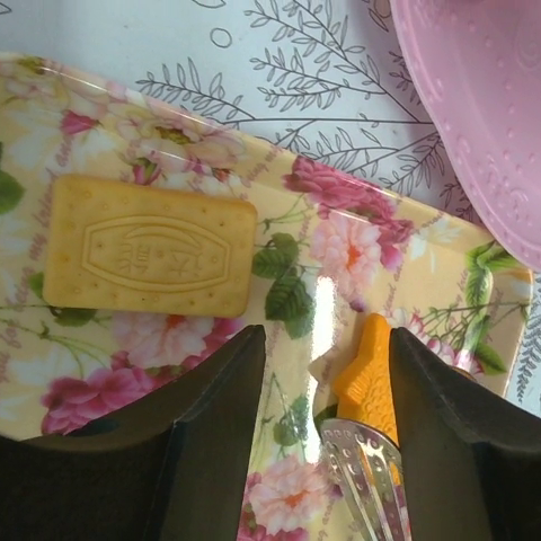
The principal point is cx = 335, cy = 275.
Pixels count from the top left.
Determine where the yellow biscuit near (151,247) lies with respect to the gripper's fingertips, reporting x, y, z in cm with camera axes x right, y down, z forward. (-4.9, -2.7, -1.4)
